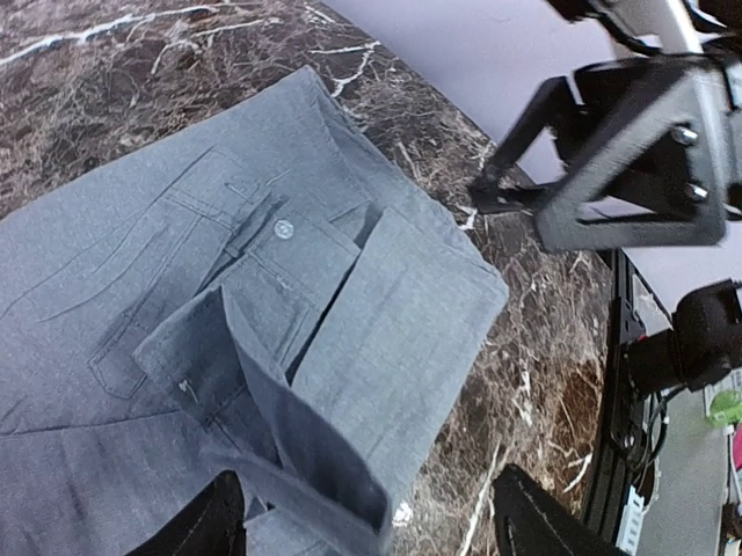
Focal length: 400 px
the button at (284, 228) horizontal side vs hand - Left.
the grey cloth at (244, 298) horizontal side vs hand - Left.
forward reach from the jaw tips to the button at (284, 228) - 15.3 centimeters.
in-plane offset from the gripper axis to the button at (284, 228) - Left by 4.7 centimeters, up by 2.3 centimeters.
